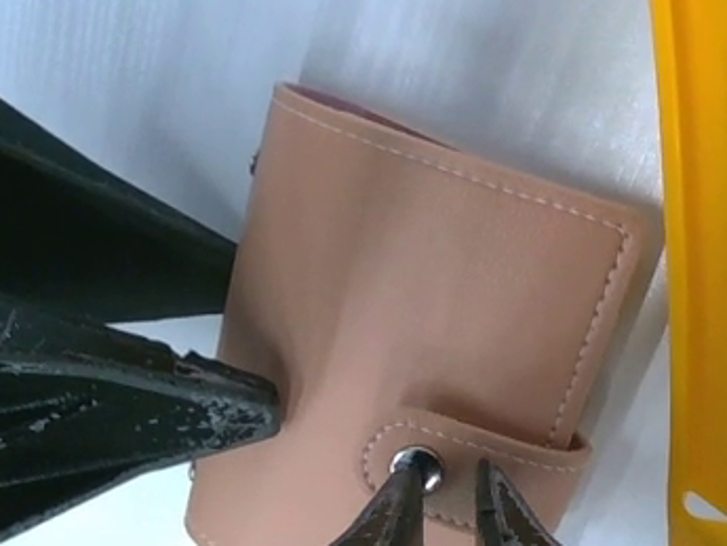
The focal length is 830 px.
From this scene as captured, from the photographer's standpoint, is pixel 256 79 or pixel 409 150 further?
pixel 256 79

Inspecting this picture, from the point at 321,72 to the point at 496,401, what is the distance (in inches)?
3.07

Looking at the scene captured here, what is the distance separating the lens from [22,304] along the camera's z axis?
0.450 ft

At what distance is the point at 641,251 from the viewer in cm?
14.2

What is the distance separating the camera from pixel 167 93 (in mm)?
202

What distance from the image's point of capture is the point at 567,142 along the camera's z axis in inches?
6.04

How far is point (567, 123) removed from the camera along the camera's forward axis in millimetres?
153

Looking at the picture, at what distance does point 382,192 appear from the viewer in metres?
0.16

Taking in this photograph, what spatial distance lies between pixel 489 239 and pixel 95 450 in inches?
3.23

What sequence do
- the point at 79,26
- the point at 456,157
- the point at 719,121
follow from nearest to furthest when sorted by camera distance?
the point at 719,121
the point at 456,157
the point at 79,26

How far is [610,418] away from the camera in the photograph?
0.16 m

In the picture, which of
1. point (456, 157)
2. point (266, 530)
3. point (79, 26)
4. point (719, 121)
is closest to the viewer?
point (719, 121)

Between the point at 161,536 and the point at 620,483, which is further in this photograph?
the point at 161,536

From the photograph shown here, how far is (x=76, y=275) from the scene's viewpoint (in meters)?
0.18

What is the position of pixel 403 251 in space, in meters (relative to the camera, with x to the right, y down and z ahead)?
(0.008, -0.004, 0.157)

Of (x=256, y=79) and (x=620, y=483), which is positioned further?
(x=256, y=79)

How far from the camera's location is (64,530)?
0.25 meters

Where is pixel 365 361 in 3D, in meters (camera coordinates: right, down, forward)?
(0.001, 0.018, 0.163)

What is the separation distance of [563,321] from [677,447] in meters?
0.03

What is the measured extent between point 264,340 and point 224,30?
0.226 feet

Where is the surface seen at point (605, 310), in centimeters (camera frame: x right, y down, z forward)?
(4.3, 0.7, 14.3)

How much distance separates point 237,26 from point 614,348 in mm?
106
